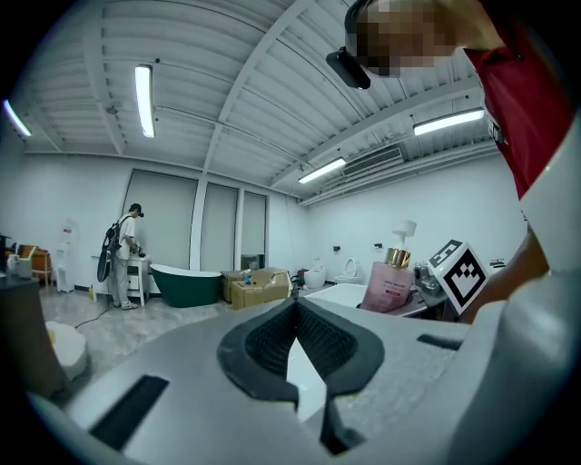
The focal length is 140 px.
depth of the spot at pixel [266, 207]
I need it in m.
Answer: Its depth is about 4.12 meters.
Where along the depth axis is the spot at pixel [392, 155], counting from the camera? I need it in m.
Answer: Roughly 2.23 meters from the viewpoint.
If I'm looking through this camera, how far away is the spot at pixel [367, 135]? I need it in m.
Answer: It's roughly 2.08 meters from the lens.
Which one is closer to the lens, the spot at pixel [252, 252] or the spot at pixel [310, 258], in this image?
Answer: Should be the spot at pixel [252, 252].
